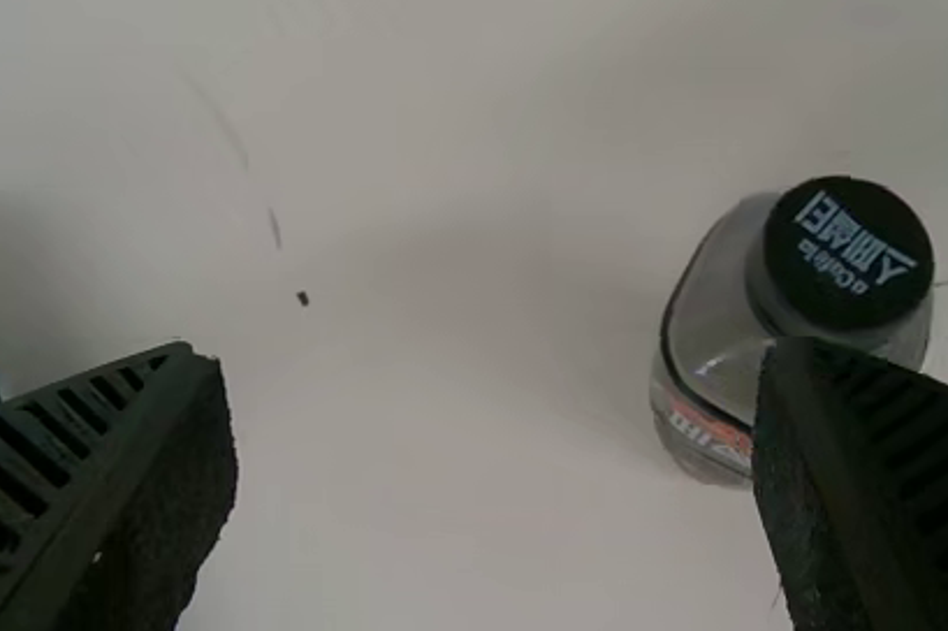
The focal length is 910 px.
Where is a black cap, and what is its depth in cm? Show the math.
Pixel: (844, 258)
Opposite edges: (761, 254), (932, 254)
Apparent span = 932 - 761 = 171 px
Real span ≈ 3.8 cm
Depth = focal length · real span / apparent span = 910 · 3.8 / 171 = 20.2 cm
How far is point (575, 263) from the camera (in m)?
0.378
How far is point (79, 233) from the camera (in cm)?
39.2
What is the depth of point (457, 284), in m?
0.377
